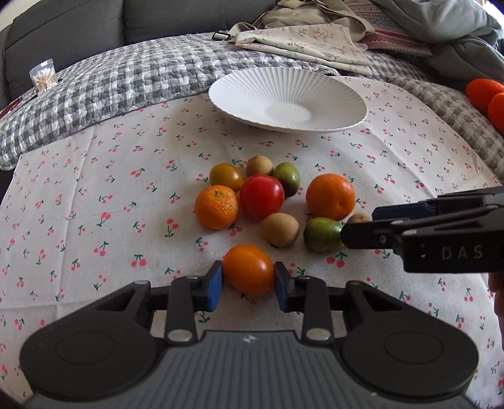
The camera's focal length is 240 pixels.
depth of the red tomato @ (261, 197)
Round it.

In this image, the depth of the red tomato @ (261, 197) is roughly 19 centimetres.

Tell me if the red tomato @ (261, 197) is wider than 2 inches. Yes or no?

no

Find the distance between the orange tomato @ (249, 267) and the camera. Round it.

The range from the camera to the orange tomato @ (249, 267) is 14 centimetres.

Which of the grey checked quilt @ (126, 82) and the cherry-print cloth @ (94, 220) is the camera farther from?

Between the grey checked quilt @ (126, 82) and the cherry-print cloth @ (94, 220), the more distant from the lens is the grey checked quilt.

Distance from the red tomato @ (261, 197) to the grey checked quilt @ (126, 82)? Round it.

The real-world distance between the grey checked quilt @ (126, 82) and the red tomato @ (261, 197) is approximately 34 centimetres.

